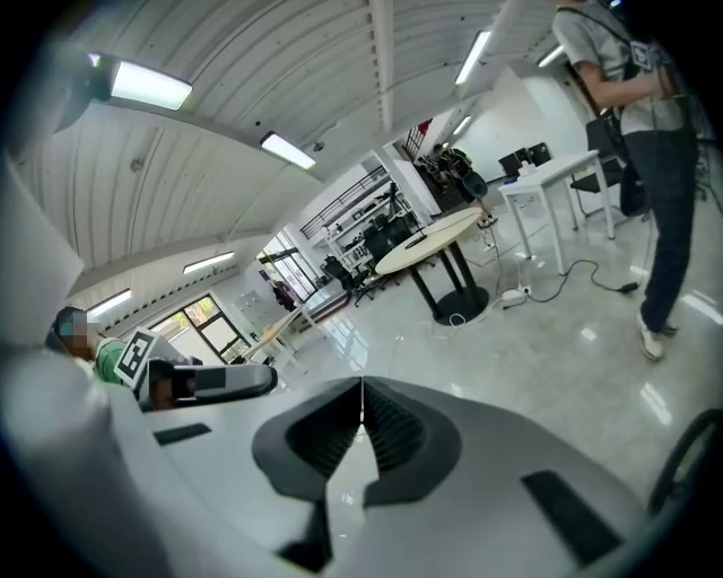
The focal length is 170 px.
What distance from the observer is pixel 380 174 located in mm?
7717

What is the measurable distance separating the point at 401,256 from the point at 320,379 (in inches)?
67.30

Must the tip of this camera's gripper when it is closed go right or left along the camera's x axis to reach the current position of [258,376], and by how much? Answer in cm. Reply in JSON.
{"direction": "left", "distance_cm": 8.8}

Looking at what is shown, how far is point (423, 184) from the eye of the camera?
4.782m

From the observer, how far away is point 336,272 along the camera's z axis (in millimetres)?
3414

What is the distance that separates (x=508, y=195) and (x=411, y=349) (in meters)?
1.640

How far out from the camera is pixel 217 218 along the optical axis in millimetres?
2196

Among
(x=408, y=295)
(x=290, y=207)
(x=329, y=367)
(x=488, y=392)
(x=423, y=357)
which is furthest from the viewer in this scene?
(x=290, y=207)

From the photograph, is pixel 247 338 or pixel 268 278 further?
pixel 268 278

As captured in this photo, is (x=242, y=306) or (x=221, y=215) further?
(x=242, y=306)

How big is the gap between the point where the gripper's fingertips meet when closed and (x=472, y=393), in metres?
1.043

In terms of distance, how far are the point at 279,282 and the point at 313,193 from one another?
309.7 centimetres

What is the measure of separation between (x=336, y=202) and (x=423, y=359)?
8880 millimetres

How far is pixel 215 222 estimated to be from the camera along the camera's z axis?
224.1 cm

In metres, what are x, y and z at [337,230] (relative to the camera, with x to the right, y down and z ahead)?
(-0.651, -1.464, 3.785)

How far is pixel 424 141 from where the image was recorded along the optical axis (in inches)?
193.01

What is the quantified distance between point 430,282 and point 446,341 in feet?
3.917

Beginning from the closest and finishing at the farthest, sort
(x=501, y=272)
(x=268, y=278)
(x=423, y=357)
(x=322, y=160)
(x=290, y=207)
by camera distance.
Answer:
1. (x=423, y=357)
2. (x=501, y=272)
3. (x=322, y=160)
4. (x=290, y=207)
5. (x=268, y=278)

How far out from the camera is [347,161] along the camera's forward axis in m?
3.244

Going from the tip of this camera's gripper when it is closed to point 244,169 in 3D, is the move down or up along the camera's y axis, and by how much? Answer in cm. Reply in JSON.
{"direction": "up", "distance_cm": 177.7}

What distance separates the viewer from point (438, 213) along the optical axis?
16.922ft

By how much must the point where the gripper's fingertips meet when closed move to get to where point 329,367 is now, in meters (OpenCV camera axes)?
(-0.453, 0.894, 1.947)

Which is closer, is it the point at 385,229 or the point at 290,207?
the point at 385,229

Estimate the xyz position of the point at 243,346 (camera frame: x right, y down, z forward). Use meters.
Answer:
(-3.430, 1.477, 4.082)

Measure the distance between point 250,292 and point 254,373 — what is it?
17.470 ft

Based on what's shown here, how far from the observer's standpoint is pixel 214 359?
3.176 meters

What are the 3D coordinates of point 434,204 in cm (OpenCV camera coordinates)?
(227.8, -293.1, 500.1)
